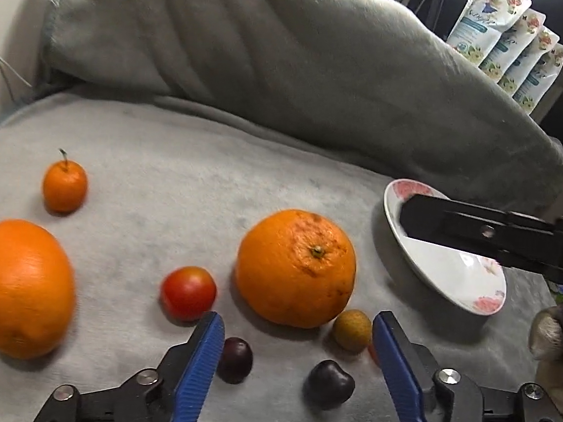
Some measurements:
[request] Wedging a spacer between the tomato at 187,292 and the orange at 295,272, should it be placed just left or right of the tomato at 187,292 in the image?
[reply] Right
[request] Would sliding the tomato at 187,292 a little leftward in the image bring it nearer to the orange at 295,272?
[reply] No
